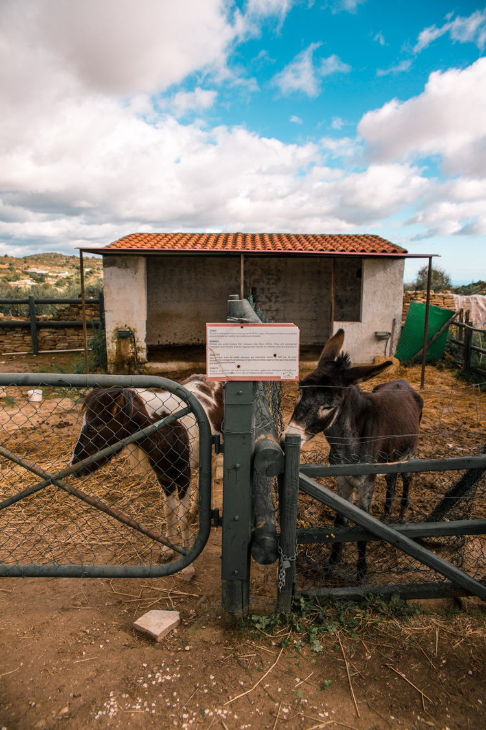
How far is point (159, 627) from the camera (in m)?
2.291
